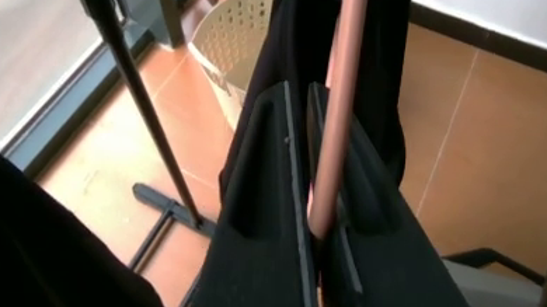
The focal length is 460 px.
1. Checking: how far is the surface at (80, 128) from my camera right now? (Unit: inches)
approx. 54.4 in
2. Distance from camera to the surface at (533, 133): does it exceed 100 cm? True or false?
true
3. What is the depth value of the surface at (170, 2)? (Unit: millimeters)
approx. 1381 mm
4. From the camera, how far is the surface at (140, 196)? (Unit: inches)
approx. 49.0 in
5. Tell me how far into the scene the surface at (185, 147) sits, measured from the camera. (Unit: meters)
approx. 1.337 m
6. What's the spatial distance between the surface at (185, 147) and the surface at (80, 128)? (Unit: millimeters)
approx. 341 mm
